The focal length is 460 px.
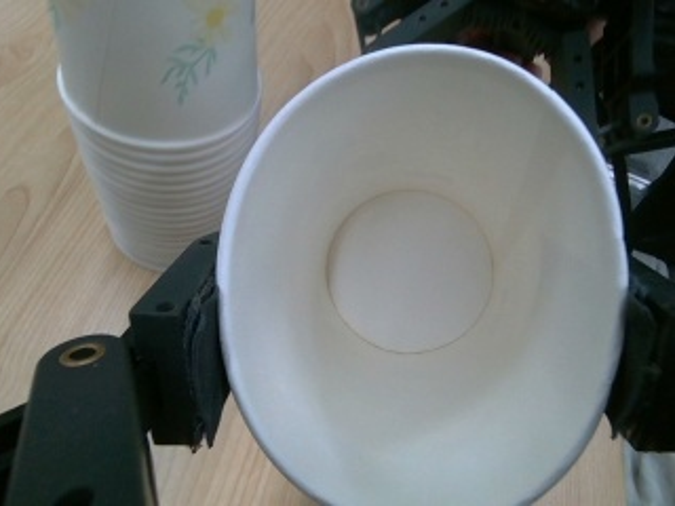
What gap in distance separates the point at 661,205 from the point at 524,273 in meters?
0.379

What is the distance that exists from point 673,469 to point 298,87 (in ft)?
1.041

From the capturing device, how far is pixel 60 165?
0.834 ft

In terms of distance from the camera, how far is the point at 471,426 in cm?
9.3

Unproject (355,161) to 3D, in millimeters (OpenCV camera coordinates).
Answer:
(4, -21, 107)

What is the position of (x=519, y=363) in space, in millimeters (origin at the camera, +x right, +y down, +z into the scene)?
(39, 24, 97)

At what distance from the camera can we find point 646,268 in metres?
0.082

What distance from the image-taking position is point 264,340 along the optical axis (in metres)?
0.091

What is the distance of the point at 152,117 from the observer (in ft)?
0.495

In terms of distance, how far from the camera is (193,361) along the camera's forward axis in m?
0.073

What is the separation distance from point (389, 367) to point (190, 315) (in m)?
0.070

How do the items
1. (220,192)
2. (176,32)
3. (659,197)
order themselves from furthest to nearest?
(659,197), (220,192), (176,32)

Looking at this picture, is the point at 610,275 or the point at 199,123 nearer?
the point at 610,275

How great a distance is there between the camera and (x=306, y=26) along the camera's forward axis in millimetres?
365

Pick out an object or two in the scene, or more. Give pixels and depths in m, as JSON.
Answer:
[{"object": "paper cup", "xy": [418, 285], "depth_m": 0.140}]

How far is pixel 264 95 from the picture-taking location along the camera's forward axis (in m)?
0.316

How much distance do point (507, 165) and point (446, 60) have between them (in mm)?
27

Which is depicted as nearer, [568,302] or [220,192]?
[568,302]
